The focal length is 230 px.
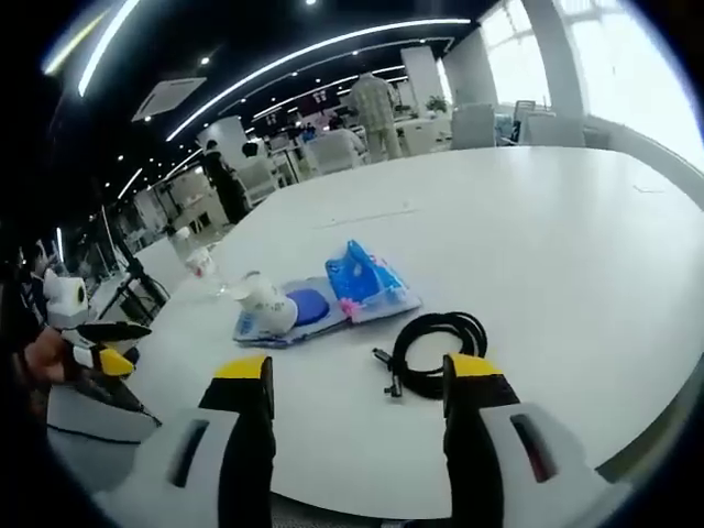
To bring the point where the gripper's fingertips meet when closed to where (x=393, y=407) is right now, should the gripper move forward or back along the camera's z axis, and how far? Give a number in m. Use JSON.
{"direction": "forward", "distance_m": 0.071}

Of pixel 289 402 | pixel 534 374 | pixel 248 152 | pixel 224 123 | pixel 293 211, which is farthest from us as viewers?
pixel 224 123

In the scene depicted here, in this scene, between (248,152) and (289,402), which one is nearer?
(289,402)

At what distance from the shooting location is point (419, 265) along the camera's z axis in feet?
1.213

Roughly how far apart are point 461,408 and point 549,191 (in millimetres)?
647

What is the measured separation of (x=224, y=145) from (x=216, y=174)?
2341 millimetres

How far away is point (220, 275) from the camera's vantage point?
1.596ft

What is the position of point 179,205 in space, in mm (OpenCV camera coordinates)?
(-4292, -1345, 4359)

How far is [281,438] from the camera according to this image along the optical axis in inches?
7.52

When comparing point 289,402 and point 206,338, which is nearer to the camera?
point 289,402

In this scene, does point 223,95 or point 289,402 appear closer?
point 289,402

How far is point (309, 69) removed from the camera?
3667 mm

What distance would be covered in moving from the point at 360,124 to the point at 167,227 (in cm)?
501.5

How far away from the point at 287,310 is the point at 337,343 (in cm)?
8.6

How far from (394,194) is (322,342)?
1.635 feet

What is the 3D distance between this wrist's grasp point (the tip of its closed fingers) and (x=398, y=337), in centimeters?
14.1

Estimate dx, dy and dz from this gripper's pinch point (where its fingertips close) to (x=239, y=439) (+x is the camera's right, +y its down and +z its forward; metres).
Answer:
(-0.046, -0.003, -0.081)

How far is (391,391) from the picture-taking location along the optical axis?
206 millimetres

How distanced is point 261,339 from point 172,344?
0.277 m

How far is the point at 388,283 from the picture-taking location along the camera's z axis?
285mm

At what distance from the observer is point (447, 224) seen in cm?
44.6

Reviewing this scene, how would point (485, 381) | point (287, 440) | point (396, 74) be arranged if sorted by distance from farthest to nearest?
1. point (396, 74)
2. point (287, 440)
3. point (485, 381)

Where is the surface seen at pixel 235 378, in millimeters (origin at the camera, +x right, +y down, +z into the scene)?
(-49, 49, 77)

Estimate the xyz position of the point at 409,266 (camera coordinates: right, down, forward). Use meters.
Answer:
(0.088, 0.010, 0.375)

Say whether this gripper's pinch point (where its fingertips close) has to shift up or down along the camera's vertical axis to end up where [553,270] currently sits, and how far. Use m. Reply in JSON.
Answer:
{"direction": "up", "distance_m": 0.041}

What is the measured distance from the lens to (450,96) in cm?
400.5

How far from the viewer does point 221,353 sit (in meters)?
0.321
